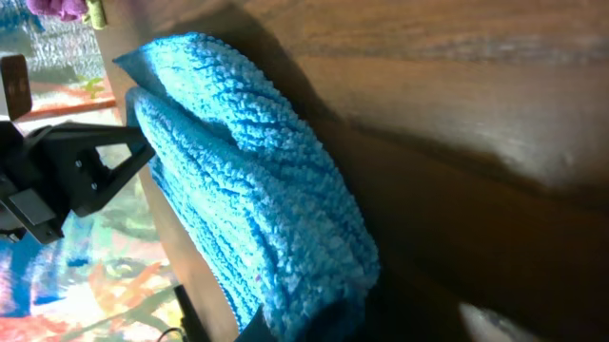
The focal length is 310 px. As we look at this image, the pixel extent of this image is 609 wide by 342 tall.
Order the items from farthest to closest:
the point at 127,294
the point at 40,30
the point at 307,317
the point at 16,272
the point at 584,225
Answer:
the point at 127,294
the point at 16,272
the point at 40,30
the point at 307,317
the point at 584,225

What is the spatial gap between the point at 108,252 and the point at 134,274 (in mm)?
140

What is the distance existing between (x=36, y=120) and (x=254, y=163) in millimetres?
1175

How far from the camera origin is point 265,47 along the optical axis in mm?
87

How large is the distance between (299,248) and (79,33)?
1.240m

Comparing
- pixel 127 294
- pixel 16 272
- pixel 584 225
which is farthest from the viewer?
pixel 127 294

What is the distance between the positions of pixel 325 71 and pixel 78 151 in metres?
0.233

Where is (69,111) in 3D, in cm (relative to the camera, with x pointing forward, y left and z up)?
(97.9, 74.2, 18.6)

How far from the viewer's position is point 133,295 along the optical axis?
49.82 inches

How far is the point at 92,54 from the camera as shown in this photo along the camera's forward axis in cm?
100.5

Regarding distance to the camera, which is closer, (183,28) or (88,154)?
(183,28)

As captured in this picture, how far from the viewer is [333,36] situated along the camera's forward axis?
63 mm

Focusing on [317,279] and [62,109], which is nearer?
[317,279]

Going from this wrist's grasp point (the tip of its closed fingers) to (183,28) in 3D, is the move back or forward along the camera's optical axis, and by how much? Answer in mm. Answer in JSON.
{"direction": "forward", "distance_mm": 52}

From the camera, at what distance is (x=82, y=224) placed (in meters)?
1.139

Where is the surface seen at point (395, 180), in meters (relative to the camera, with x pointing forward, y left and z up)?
(0.062, -0.019, -0.002)

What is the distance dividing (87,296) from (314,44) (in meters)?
1.472

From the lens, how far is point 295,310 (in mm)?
62

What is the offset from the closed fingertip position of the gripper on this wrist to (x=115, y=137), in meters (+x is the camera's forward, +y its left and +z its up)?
(0.143, 0.144, 0.060)

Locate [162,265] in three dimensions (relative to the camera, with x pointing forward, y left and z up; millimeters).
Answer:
(1322, 600, -413)

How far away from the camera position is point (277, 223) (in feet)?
0.238

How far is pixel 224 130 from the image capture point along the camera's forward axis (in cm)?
10.9

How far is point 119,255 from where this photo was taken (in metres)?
1.223

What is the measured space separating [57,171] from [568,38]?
0.922ft

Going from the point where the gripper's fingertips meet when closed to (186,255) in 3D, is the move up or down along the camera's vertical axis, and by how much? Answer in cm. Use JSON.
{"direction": "down", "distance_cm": 8.9}

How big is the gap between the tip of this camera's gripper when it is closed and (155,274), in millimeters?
1426

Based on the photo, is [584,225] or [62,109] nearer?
[584,225]
